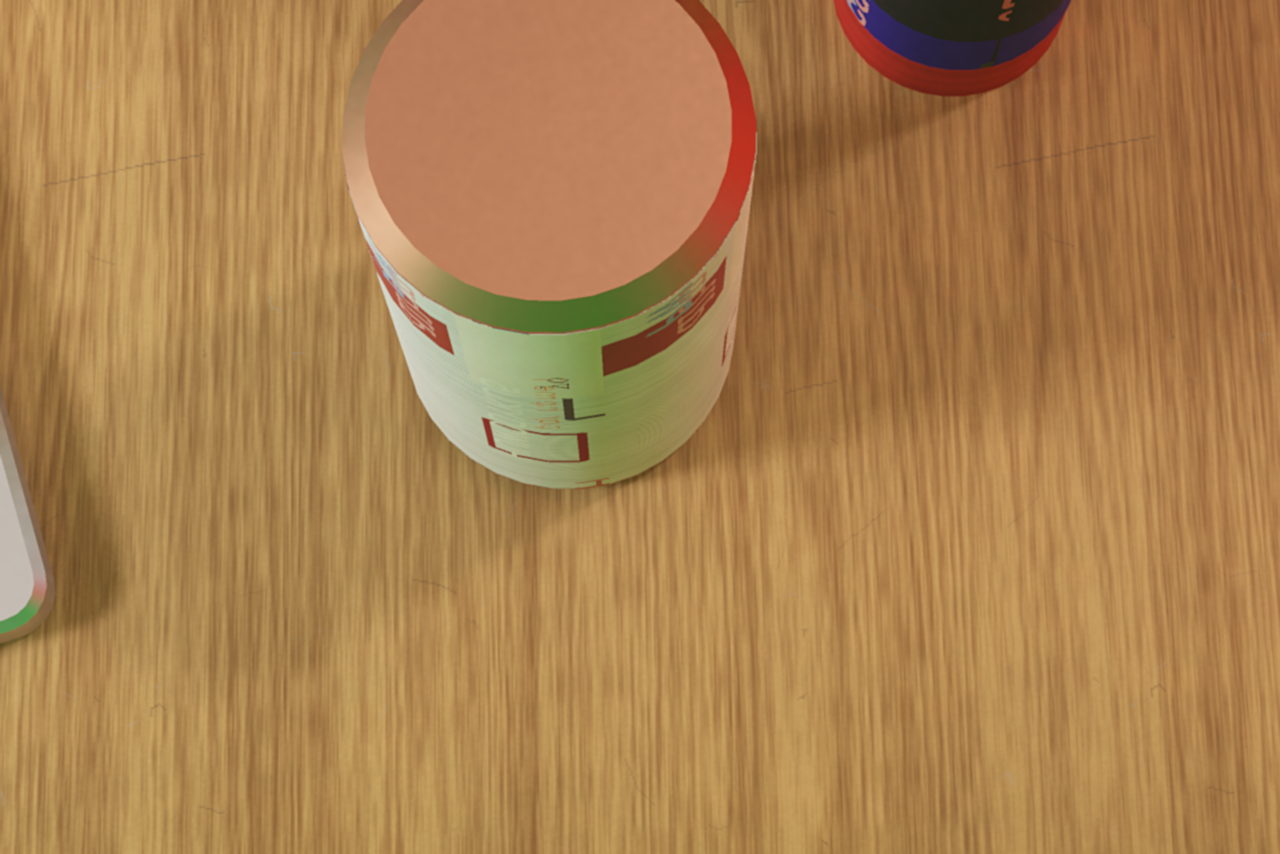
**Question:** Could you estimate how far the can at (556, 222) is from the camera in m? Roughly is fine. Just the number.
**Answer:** 0.41

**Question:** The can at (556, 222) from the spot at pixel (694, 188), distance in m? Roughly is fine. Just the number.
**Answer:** 0.02

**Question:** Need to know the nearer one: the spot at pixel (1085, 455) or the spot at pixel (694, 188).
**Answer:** spot at pixel (694, 188)

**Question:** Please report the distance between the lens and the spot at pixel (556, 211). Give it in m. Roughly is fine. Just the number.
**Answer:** 0.41

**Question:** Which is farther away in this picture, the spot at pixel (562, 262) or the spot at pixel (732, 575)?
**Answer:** spot at pixel (732, 575)

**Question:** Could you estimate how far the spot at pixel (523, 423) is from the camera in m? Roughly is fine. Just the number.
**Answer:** 0.47

